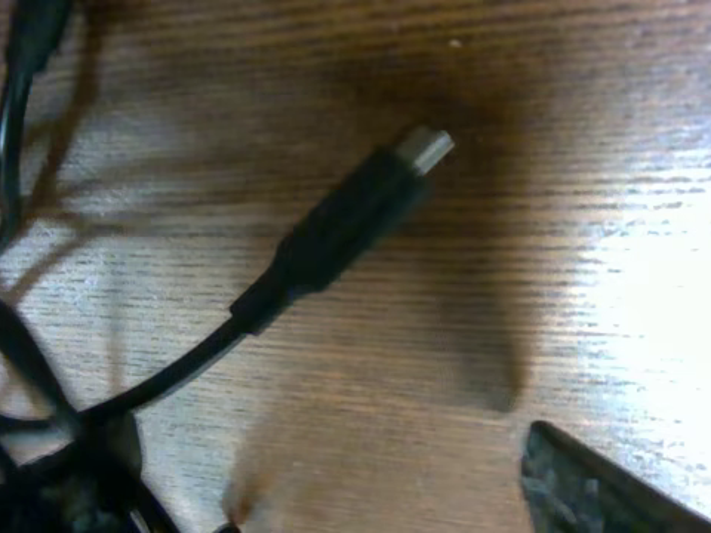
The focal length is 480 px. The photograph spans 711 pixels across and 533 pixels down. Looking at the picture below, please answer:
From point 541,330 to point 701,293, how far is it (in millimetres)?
26

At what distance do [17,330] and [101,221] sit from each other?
0.051 m

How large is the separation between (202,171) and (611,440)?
10.1cm

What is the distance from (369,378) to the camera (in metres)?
0.108

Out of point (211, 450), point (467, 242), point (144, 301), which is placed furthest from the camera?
point (211, 450)

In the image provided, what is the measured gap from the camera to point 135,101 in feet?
0.272

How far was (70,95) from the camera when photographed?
8.4cm

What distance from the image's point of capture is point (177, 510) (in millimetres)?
157

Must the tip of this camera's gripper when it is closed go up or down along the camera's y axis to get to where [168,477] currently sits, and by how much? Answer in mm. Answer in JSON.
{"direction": "down", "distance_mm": 31}

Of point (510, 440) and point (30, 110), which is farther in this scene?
point (510, 440)

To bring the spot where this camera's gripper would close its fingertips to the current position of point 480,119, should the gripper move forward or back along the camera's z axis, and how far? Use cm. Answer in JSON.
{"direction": "back", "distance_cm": 2.0}

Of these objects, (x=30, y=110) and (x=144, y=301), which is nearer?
(x=30, y=110)

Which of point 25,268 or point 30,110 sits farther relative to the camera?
point 25,268

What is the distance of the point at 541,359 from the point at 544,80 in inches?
2.10

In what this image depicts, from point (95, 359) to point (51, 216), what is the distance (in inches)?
1.65

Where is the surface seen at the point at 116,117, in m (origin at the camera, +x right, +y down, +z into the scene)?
(-0.043, -0.027, 0.085)

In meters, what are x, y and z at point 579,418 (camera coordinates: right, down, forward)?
(0.047, 0.032, 0.103)

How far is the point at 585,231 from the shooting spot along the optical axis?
3.19 inches

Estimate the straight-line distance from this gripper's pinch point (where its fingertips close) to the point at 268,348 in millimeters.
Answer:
26

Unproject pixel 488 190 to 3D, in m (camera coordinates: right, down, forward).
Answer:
(0.022, -0.013, 0.080)

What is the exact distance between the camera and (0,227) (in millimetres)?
105

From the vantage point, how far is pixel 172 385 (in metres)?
0.121

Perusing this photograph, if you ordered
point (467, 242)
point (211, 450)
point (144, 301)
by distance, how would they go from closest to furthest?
1. point (467, 242)
2. point (144, 301)
3. point (211, 450)

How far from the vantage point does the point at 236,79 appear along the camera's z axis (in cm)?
7.8

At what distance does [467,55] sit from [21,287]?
113 mm

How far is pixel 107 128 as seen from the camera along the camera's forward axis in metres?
0.087

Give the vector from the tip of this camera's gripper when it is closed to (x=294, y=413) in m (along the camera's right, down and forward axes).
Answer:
(-0.011, 0.002, 0.024)
